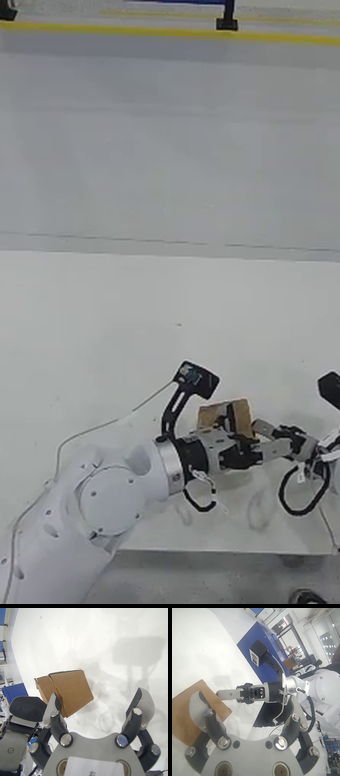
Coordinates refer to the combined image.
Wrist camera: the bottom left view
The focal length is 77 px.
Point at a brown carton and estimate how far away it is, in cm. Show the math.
Pixel: (71, 691)
Endpoints: (57, 672), (73, 713)
Size in pixels = √((73 − 57)² + (713 − 672)²) = 44 px
Physical size ≈ 8.1 cm
Distance from the camera = focal length × physical size ÷ size in pixels = 77 × 8.1 ÷ 44 = 14.2 cm
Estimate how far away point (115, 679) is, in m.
0.148
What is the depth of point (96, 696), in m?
0.186
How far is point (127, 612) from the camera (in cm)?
10.6
